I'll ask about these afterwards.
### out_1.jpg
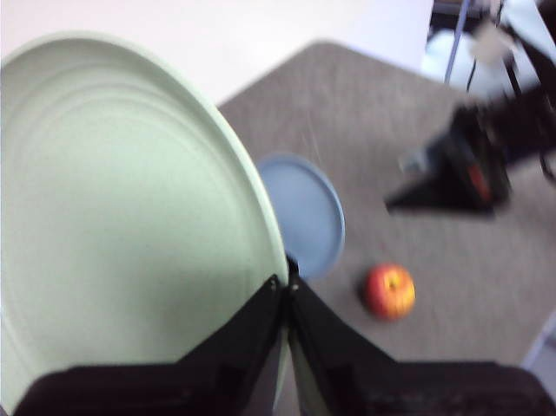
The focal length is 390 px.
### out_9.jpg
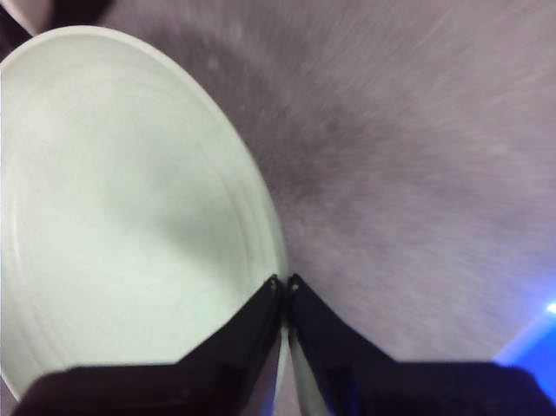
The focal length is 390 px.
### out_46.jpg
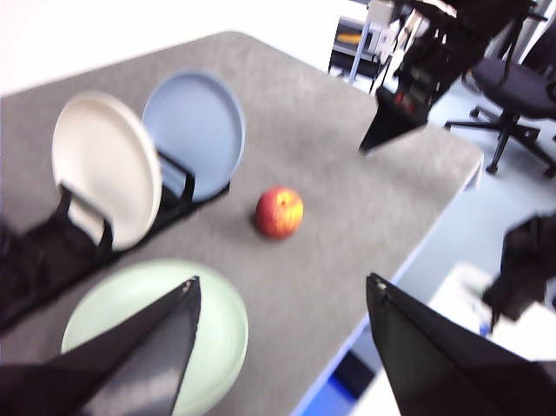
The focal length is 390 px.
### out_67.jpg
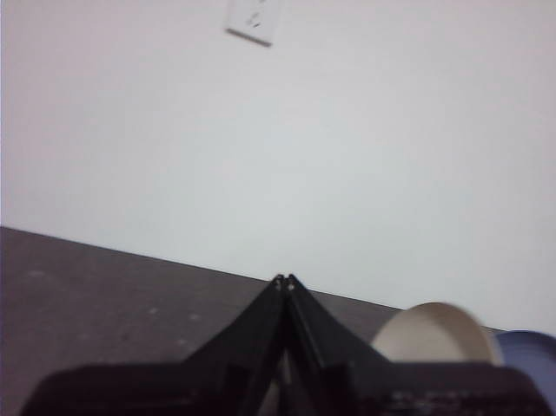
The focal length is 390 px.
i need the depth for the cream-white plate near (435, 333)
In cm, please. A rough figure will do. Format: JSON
{"result_cm": 52}
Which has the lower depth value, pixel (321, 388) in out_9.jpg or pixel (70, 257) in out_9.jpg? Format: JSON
{"result": "pixel (321, 388) in out_9.jpg"}
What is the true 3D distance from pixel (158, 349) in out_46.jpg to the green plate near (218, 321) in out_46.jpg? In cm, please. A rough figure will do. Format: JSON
{"result_cm": 41}
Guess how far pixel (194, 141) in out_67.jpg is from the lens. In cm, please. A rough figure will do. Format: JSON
{"result_cm": 75}
